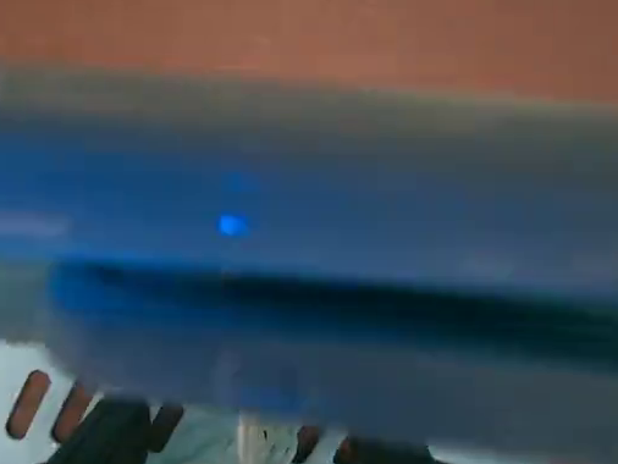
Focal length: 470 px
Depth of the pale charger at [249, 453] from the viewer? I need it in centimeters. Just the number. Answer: 19.9
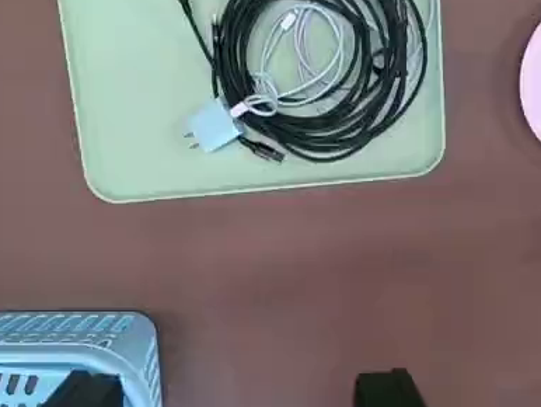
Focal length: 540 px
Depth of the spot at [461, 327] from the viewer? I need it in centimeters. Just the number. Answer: 59.8
